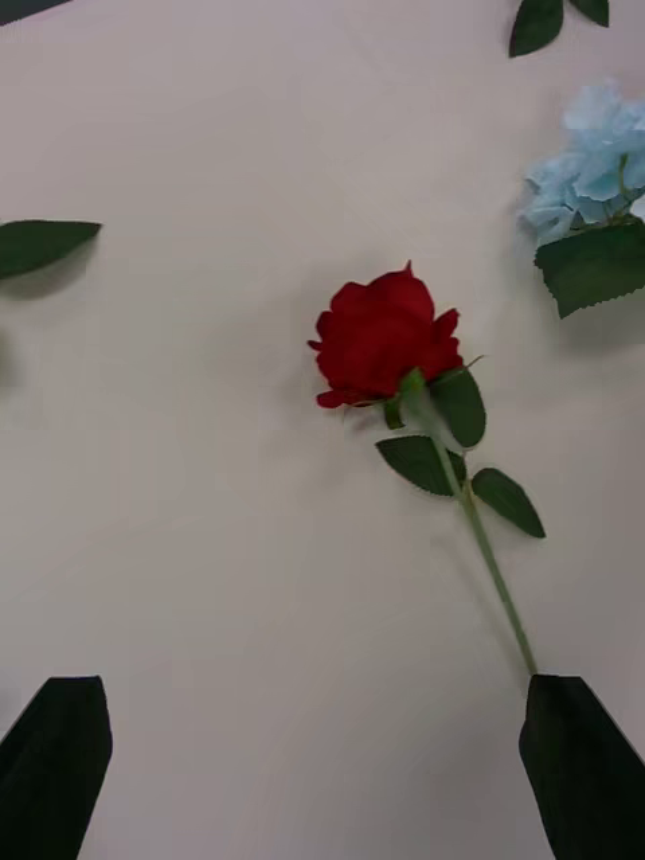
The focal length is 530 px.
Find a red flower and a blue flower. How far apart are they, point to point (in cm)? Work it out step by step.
Red flower: at (370, 341), depth ≈ 27.8 cm
Blue flower: at (604, 165), depth ≈ 32.2 cm
Difference in the image plane ≈ 19.0 cm
Depth difference = 32.2 - 27.8 = 4.4 cm
Total distance = √(difference in the image plane² + depth difference²) = √(19.0² + 4.4²) = 19.5 cm
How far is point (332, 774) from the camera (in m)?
0.285
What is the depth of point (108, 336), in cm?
31.5
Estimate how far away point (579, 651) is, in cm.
31.9
